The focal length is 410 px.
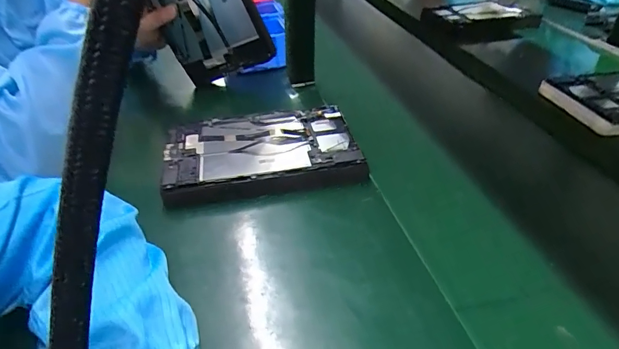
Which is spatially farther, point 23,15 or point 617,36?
point 617,36

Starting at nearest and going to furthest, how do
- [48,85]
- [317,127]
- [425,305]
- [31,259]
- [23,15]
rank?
[31,259], [425,305], [48,85], [317,127], [23,15]

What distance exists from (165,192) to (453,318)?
0.323 m

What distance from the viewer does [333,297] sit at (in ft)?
1.221

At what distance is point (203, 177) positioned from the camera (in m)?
0.479

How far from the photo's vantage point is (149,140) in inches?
29.72

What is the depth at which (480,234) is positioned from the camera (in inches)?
18.62

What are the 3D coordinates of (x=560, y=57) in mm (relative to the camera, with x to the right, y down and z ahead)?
(755, -353, 1233)

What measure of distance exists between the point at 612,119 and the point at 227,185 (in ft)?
1.852

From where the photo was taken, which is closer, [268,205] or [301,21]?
[268,205]

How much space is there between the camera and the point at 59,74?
449 millimetres

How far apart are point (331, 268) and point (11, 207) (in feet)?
0.893

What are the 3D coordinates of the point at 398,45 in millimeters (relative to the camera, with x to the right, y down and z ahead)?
(214, -311, 985)

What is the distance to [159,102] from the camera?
2.363 feet

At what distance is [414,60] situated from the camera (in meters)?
0.946

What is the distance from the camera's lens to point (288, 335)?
34.4 cm

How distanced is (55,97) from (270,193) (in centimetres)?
25.4

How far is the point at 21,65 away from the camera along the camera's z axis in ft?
1.466

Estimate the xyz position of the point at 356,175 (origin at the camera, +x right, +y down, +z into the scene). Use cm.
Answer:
(5.7, 0.1, 49.8)

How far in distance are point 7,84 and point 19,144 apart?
0.069m

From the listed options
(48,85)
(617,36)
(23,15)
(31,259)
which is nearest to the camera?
(31,259)

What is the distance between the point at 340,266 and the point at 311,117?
252 mm

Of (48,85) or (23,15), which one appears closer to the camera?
(48,85)
